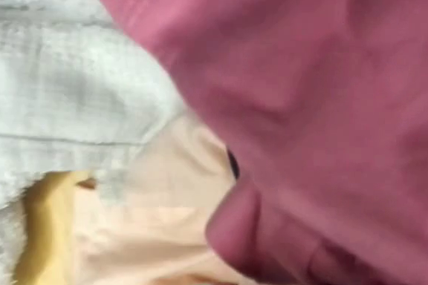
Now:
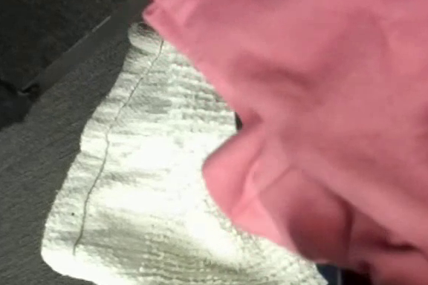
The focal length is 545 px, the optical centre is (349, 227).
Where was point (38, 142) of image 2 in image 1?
out of view
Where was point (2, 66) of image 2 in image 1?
out of view
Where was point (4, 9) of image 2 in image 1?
out of view
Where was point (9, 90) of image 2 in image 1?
out of view
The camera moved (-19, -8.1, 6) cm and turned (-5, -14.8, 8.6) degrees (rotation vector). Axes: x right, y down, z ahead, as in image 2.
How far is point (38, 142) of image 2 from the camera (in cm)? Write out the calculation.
Match in image 1: out of view, so can't triangulate
Estimated depth ≈ 104.9 cm
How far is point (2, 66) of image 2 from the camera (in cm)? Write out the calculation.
Match in image 1: out of view, so can't triangulate
Estimated depth ≈ 21.1 cm
